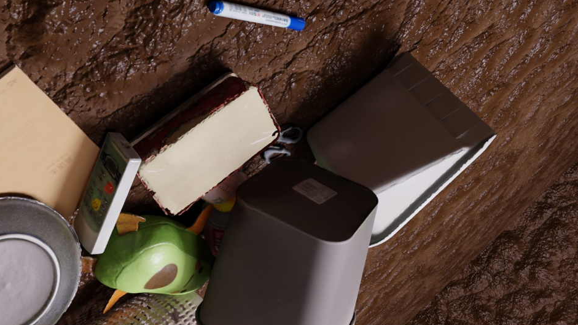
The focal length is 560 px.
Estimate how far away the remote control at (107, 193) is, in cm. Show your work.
Edge pixels: (126, 139), (83, 248)
Physical size parallel to the image plane ~ 13.0 cm
Apparent size = sqrt((126 - 83)**2 + (248 - 139)**2) = 117 px
Distance from the camera = focal length * physical size / apparent size = 560 * 13.0 / 117 = 62.2 cm
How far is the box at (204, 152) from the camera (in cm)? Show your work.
Edge pixels: (144, 187), (263, 96)
Physical size parallel to the image plane ~ 17.1 cm
Apparent size = sqrt((263 - 144)**2 + (187 - 96)**2) = 150 px
Distance from the camera = focal length * physical size / apparent size = 560 * 17.1 / 150 = 63.8 cm
